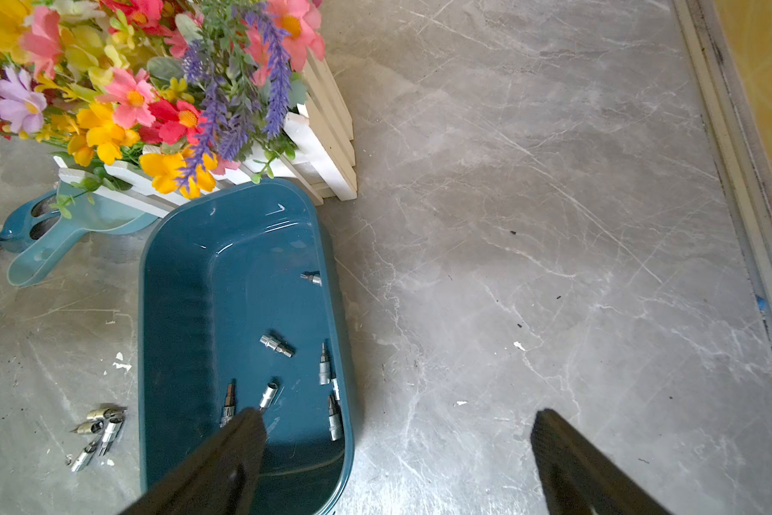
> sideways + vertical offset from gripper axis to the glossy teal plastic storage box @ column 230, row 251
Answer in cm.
17.8 cm left; 4.5 cm down
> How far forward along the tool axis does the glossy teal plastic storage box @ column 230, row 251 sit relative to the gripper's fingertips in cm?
about 21.9 cm
